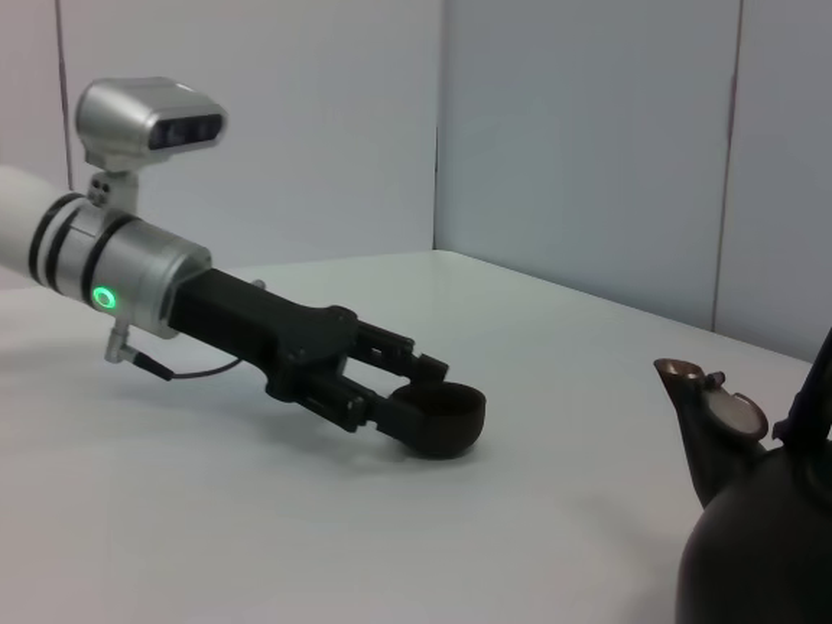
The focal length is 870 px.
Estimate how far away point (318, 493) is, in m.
0.415
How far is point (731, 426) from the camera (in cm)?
29.2
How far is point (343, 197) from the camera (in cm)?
94.0
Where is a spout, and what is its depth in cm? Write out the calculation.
Pixel: (724, 425)
Edge pixels: (683, 432), (757, 409)
Size in the image = √((757 − 683)² + (432 − 409)²) = 77 px
Physical size ≈ 2.5 cm
Distance = focal length × physical size ÷ size in the image = 870 × 2.5 ÷ 77 = 28.2 cm
